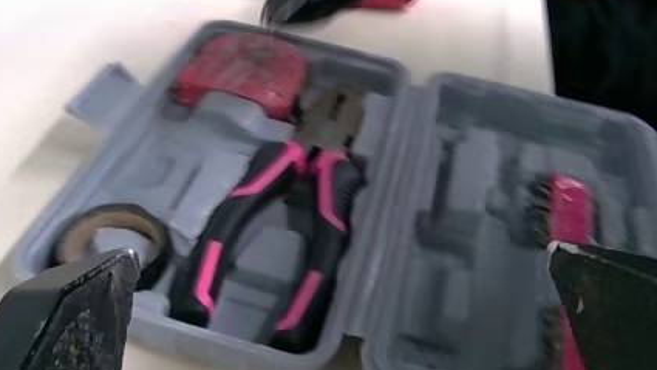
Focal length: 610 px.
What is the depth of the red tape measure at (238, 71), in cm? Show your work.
Real span ≈ 6.0 cm
Endpoints: (186, 64), (305, 81)
Span in pixels = √((305 - 186)² + (81 - 64)²) = 120 px
Distance from the camera = focal length × real span / span in pixels = 610 × 6.0 / 120 = 30.5 cm
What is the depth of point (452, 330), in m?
0.216
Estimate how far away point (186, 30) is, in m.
0.356
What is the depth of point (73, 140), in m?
0.271
